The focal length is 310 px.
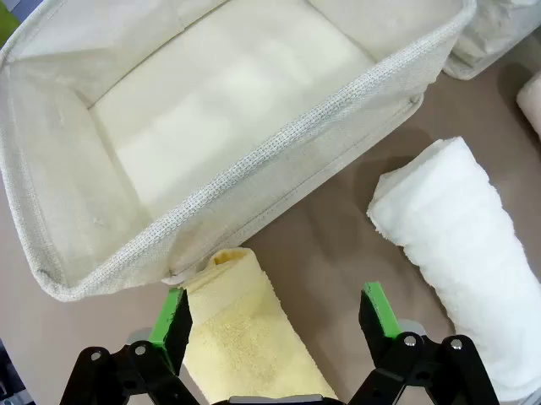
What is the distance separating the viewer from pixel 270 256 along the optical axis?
0.24 metres

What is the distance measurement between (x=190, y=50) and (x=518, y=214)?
0.35 m

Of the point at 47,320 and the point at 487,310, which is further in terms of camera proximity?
the point at 47,320

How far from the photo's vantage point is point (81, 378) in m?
0.07

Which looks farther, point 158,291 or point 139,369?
point 158,291

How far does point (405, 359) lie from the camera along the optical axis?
83mm

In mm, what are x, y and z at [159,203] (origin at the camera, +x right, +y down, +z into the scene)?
(-95, -3, 253)

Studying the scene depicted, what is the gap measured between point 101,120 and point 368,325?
29.5 centimetres

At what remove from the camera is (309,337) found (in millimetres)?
231

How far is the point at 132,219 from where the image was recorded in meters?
0.23

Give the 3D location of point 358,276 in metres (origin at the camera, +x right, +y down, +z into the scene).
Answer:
(0.070, 0.054, 0.231)

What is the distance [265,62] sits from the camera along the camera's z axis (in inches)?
10.04

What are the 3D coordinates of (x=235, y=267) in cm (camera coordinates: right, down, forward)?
(-2.1, 3.7, 18.5)

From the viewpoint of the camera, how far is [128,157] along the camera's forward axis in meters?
0.26

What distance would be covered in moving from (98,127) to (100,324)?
197mm

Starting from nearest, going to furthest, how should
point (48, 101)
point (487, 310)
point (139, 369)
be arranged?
point (139, 369) < point (487, 310) < point (48, 101)

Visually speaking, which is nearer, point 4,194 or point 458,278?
point 458,278

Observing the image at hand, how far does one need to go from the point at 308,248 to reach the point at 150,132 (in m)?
0.17

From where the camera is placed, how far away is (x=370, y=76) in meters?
0.12

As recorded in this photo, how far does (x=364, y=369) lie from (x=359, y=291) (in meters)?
0.07

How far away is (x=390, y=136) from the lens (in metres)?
0.24

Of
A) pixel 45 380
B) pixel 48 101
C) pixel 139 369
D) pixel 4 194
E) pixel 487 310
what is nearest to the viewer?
pixel 139 369

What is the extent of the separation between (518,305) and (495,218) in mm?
60
